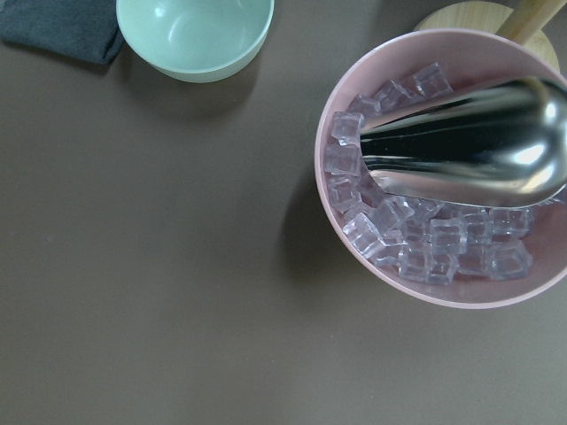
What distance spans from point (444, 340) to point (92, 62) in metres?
0.415

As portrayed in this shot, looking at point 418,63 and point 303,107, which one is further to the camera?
point 303,107

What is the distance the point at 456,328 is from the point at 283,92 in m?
0.265

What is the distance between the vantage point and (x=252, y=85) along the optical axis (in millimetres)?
394

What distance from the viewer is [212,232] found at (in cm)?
36.7

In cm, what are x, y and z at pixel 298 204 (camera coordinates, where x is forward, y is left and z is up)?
(37.1, -1.2, 0.6)

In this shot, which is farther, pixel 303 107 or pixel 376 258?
pixel 303 107

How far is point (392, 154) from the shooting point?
0.953 feet

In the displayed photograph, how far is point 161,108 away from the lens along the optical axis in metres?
0.390

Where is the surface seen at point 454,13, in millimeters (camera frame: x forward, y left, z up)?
(395, -165, 191)

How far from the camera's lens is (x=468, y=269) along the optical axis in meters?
0.304

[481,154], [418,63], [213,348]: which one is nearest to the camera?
[481,154]

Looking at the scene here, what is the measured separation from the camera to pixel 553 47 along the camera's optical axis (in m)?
0.400

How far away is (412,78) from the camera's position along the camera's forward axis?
329 millimetres

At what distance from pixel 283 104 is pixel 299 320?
20.0 cm

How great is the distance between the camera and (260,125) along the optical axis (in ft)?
1.267

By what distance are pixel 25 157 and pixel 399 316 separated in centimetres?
37.1

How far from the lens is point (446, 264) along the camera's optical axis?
309 mm

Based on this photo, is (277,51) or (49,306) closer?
(49,306)

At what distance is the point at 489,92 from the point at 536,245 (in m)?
0.118

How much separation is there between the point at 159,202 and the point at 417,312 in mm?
249

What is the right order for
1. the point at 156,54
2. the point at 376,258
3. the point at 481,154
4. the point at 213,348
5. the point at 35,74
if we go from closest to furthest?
the point at 481,154, the point at 376,258, the point at 213,348, the point at 156,54, the point at 35,74

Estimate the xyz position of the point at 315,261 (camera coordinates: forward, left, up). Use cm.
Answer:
(36.2, -2.8, -4.5)
